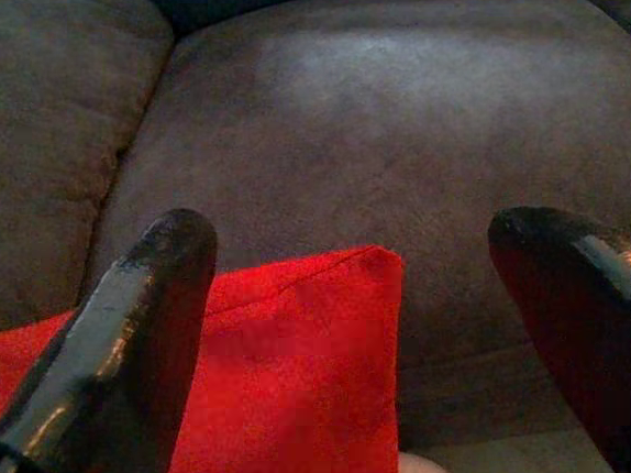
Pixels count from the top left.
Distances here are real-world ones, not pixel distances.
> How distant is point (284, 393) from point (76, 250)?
19.4 centimeters.
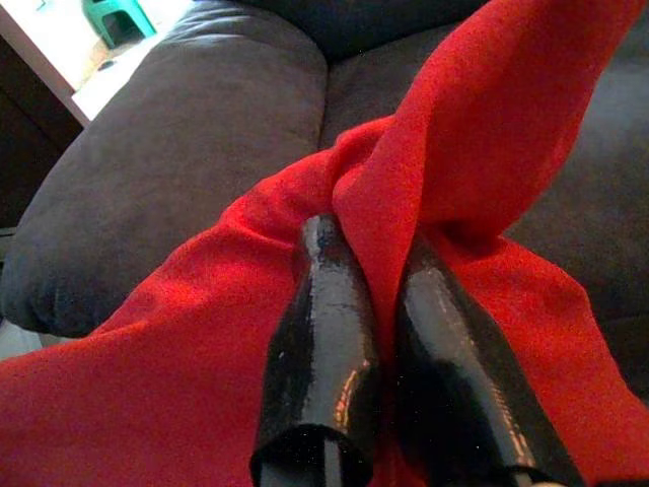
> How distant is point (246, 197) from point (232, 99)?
38.7 centimeters.
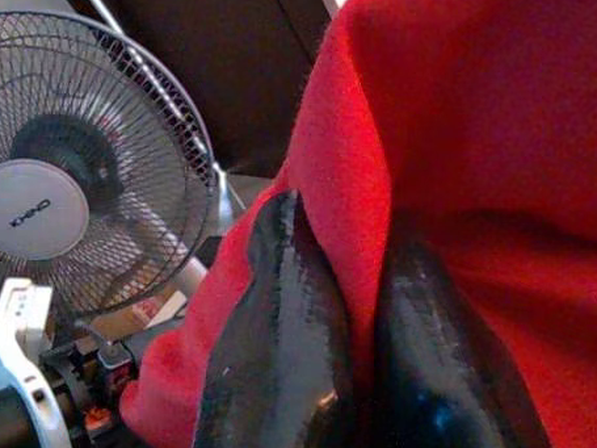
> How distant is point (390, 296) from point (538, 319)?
4.4 centimeters.
